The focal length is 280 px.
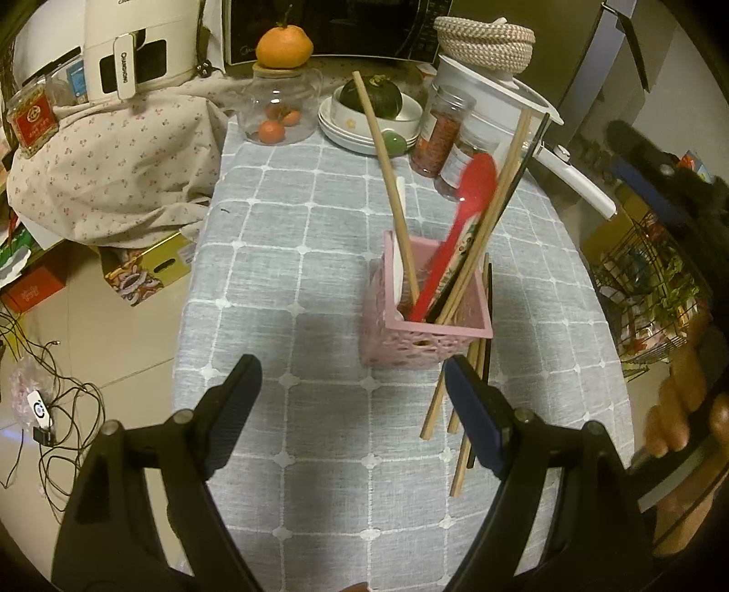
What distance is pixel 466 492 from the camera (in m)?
0.191

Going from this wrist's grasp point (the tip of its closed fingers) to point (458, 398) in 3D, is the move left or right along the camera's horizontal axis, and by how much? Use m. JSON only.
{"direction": "right", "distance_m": 0.041}

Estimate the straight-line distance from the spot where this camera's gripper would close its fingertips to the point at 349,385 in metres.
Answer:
0.114

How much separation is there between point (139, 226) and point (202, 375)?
1.426ft

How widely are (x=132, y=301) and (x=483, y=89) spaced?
79.8cm

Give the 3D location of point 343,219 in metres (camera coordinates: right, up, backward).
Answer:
(-0.011, 0.081, -0.330)

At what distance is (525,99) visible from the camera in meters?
0.284

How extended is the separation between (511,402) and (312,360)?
8.26 inches

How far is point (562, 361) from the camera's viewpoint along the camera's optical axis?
0.277 metres

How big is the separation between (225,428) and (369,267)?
243 millimetres

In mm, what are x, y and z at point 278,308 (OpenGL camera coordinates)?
(-71, -20, -260)

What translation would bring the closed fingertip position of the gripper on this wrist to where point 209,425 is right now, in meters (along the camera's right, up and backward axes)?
(-0.042, -0.006, 0.063)

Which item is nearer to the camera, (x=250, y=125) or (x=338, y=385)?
(x=338, y=385)

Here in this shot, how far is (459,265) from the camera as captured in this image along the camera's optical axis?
0.649 feet

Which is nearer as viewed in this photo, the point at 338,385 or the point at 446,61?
the point at 338,385

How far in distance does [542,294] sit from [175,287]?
72.9 cm

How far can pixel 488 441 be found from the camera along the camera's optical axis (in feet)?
0.228

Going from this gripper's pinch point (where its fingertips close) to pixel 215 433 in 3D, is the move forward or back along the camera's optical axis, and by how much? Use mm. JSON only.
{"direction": "back", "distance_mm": 63}

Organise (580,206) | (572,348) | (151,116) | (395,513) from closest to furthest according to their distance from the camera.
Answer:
(395,513) → (572,348) → (151,116) → (580,206)

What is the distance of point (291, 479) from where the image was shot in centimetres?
18.2

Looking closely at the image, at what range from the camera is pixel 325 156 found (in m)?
0.391

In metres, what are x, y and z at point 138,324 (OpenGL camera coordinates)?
(-0.497, -0.087, -0.509)

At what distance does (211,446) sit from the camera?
0.064m

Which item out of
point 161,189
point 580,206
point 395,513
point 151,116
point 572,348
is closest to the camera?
point 395,513

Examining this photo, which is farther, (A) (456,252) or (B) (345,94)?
(B) (345,94)

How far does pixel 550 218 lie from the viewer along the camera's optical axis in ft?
1.404

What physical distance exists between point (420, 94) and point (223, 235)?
600 mm
